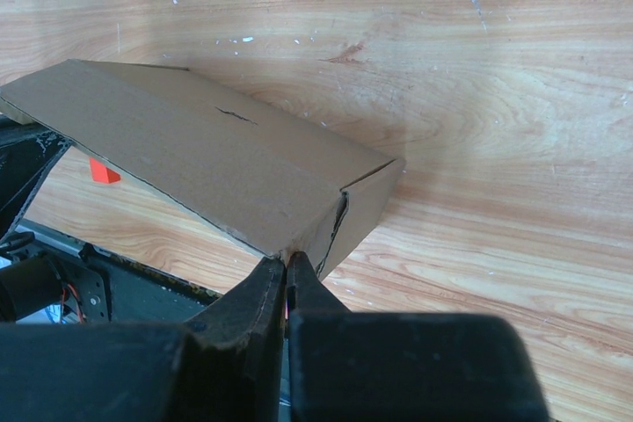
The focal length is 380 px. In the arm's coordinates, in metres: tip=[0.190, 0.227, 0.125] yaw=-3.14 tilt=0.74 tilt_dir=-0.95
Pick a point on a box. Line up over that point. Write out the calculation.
Box: at (287, 186)
Where the gripper would land: (376, 191)
Gap right in the image ≈ -0.006 m
Gap up in the image ≈ 0.024 m
Image right, in the arm's axes = (cos(yaw), sin(yaw)) = (cos(-3.14), sin(-3.14)) = (-1.000, -0.002)
Image up, in the arm's axes = (-sin(yaw), cos(yaw)) = (0.002, -1.000)
Move = gap right · image right + gap up · image up = -0.006 · (-1.000, -0.002) + 0.024 · (0.002, -1.000) = (0.006, -0.024) m
New position = tip + move = (0.190, 0.227) + (0.006, -0.024) = (0.196, 0.203) m
Length of the move = √(0.006² + (-0.024)²) = 0.025 m
Already lined up (within 0.02 m)? 0.025 ≥ 0.02, so no
